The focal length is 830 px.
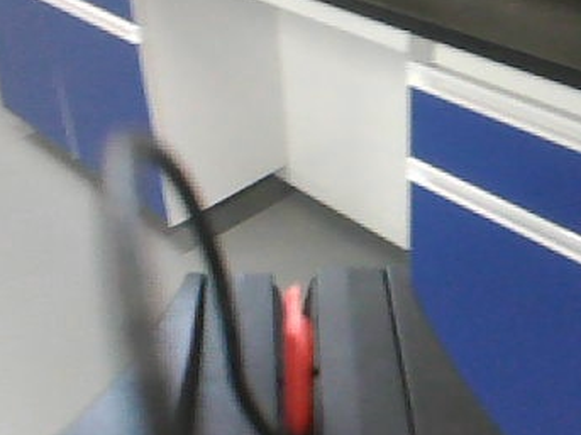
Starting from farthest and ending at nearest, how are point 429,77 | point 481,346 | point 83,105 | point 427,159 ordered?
point 83,105, point 481,346, point 427,159, point 429,77

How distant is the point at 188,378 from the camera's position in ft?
0.309

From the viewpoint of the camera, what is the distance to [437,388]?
0.093m

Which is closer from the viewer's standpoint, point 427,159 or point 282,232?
point 427,159

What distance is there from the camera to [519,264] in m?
1.013

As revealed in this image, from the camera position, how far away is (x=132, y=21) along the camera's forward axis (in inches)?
57.91

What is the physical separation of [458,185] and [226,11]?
740mm

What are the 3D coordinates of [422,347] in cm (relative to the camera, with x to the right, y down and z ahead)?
(1.5, 1.5, 10.0)

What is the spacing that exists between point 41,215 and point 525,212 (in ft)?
4.225

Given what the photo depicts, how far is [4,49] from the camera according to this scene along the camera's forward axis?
6.625 feet

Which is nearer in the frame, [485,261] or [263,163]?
[485,261]

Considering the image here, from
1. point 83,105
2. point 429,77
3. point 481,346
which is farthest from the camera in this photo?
point 83,105

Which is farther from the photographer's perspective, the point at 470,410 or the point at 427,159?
the point at 427,159

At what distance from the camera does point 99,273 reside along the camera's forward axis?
5.765ft

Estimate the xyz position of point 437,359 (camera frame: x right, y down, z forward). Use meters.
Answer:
(0.017, 0.016, 0.098)

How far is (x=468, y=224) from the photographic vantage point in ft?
3.435

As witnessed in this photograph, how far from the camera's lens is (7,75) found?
6.817 ft

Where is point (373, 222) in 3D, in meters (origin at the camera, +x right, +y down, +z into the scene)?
(0.177, 0.010, 1.783)

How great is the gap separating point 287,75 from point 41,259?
65.5 cm

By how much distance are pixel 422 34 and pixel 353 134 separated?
76.4cm

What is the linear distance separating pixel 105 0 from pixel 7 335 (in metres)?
0.662

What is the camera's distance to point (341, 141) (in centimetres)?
173.3
